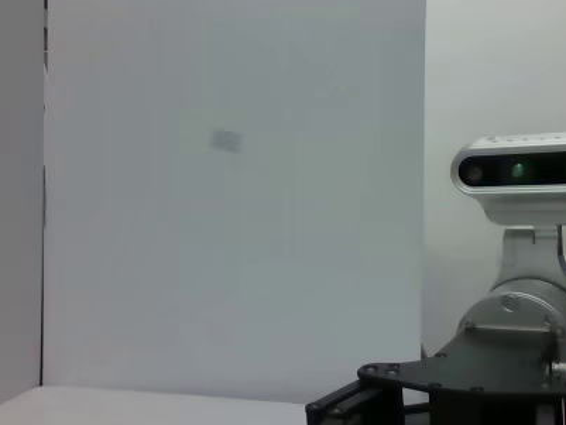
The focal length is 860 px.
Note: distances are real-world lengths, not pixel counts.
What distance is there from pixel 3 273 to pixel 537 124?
115.5cm

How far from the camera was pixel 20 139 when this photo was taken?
87.9cm

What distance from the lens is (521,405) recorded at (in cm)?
34.6

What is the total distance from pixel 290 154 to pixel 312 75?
8.3cm

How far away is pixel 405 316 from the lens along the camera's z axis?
2.845 feet

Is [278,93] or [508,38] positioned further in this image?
[508,38]

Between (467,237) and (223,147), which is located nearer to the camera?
(223,147)

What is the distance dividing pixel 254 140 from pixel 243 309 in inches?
6.95

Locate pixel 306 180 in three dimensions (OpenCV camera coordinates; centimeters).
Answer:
(2.4, -3.3, 87.4)

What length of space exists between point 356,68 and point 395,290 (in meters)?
0.225

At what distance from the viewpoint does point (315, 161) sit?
2.855 ft

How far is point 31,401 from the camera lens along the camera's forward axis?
2.874 ft

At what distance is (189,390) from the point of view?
0.910 meters

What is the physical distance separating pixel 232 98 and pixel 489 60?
37.12 inches

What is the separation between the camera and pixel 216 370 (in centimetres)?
90.5

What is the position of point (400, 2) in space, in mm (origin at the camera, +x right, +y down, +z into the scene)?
(115, -207, 843)

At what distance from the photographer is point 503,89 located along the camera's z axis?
1.688 m

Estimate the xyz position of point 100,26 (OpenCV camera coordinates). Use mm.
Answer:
(-192, -197, 899)

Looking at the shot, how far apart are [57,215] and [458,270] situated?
100.5cm

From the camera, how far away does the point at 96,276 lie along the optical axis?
36.34 inches

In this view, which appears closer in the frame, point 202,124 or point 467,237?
point 202,124
